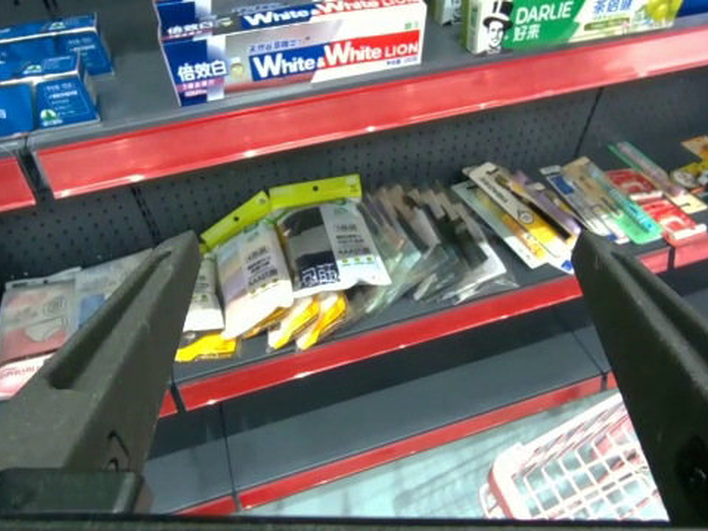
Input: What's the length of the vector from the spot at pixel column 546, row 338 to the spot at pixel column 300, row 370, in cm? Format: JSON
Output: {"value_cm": 68.8}
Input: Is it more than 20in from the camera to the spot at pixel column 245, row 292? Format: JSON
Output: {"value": true}
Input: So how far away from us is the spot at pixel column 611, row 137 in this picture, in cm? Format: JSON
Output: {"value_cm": 104.8}
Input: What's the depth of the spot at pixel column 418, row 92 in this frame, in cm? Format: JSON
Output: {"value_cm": 45.6}
